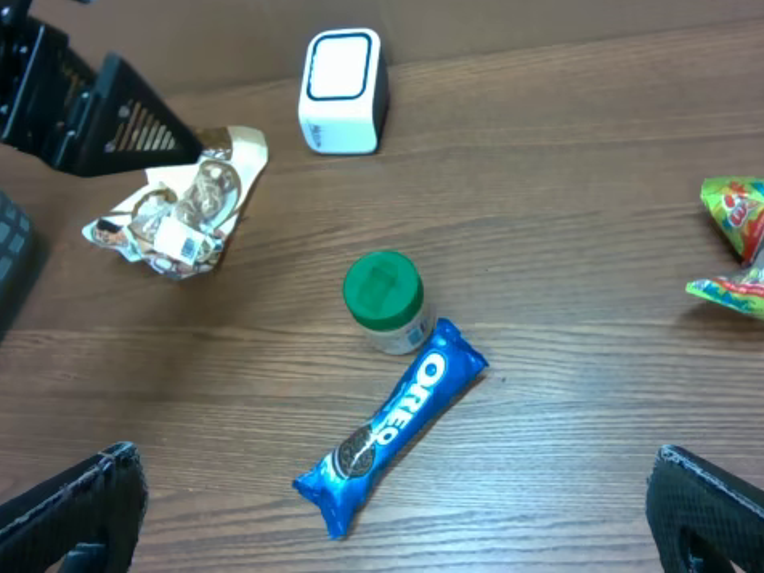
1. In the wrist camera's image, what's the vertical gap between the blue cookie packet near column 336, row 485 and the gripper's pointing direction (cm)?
24.4 cm down
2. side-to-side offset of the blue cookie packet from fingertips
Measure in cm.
4.6 cm to the left
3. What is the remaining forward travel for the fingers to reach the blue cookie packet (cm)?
~23.2 cm
